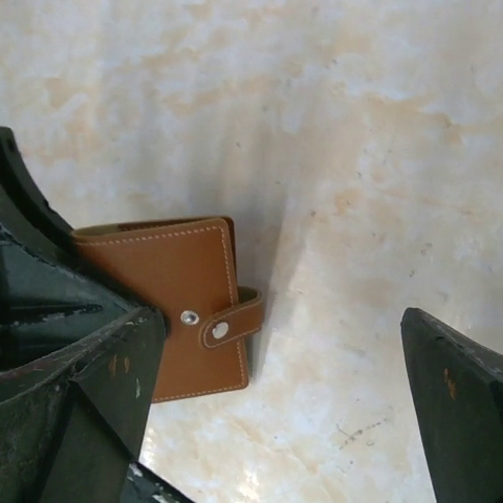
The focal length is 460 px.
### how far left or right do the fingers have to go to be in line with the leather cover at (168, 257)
5.4 centimetres left

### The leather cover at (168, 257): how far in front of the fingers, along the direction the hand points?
approximately 5.8 centimetres

